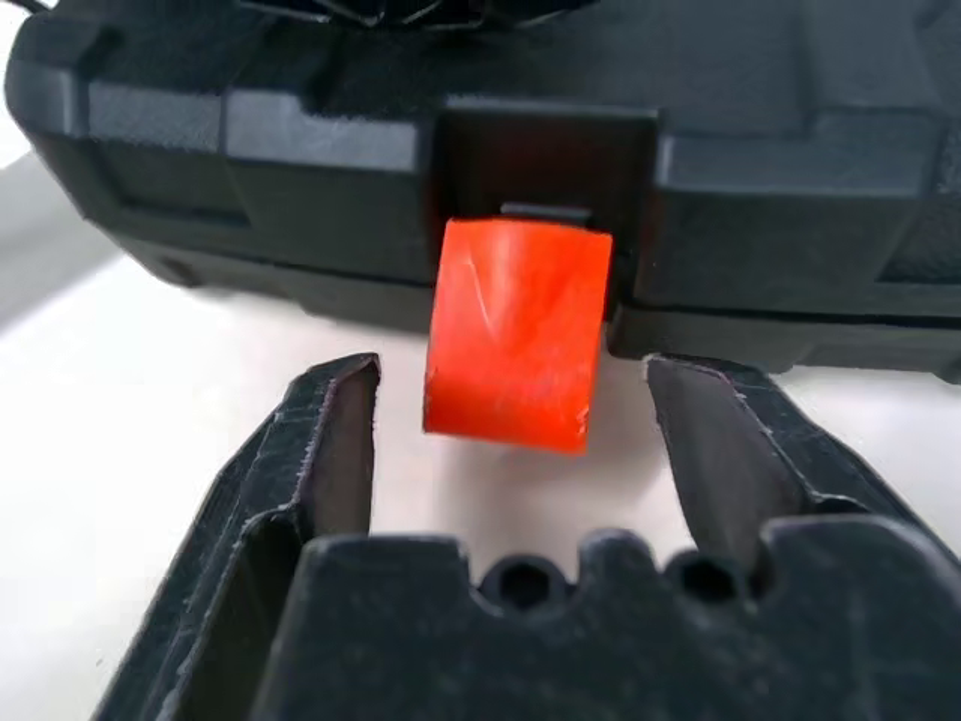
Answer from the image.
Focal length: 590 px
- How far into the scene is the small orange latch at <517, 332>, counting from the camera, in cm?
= 9.3
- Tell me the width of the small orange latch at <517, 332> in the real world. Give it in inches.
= 1.1
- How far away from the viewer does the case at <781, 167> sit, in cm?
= 8.3
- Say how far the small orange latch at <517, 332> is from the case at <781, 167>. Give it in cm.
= 4.5
